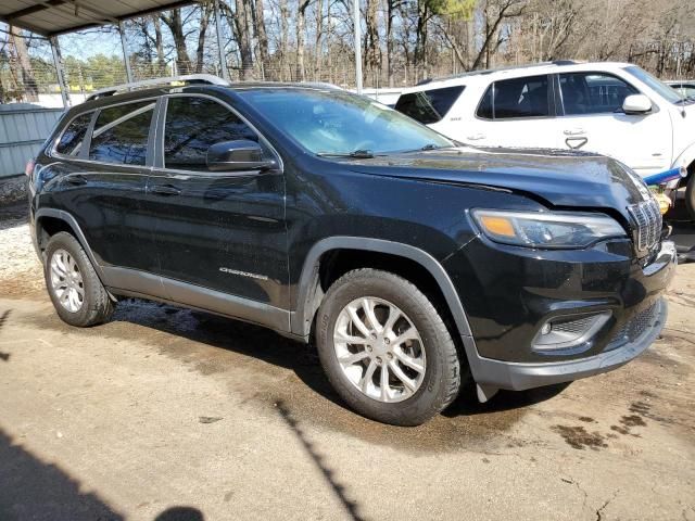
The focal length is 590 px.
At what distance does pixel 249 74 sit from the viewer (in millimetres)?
20656

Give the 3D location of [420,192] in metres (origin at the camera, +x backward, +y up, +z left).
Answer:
(-2.82, 0.32, -0.35)

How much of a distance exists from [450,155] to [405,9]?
41.1 metres

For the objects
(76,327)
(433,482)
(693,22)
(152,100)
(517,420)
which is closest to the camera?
(433,482)

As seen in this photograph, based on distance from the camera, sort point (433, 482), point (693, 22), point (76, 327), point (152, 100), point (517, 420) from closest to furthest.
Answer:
point (433, 482) → point (517, 420) → point (152, 100) → point (76, 327) → point (693, 22)

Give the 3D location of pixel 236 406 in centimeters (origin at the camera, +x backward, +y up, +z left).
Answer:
(-345, -85, 65)

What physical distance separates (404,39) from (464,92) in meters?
37.8

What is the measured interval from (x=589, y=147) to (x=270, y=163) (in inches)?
189

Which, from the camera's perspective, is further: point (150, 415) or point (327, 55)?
point (327, 55)

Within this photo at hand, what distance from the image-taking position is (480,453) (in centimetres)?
287

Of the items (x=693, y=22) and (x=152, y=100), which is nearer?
(x=152, y=100)

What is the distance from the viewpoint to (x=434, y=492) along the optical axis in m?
2.58

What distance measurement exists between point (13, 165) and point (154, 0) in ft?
21.7

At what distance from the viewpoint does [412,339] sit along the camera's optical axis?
2.96 m

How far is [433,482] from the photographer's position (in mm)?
2652

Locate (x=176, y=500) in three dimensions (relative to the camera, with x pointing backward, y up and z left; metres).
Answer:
(-2.61, -1.06, 0.75)

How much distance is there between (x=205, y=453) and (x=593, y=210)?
2.20 metres

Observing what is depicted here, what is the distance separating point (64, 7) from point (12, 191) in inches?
201

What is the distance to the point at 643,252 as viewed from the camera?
280 centimetres

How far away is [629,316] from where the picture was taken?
8.95 ft

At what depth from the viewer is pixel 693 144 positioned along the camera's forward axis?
6.45 metres

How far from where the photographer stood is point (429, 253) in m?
2.75

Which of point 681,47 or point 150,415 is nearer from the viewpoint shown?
point 150,415
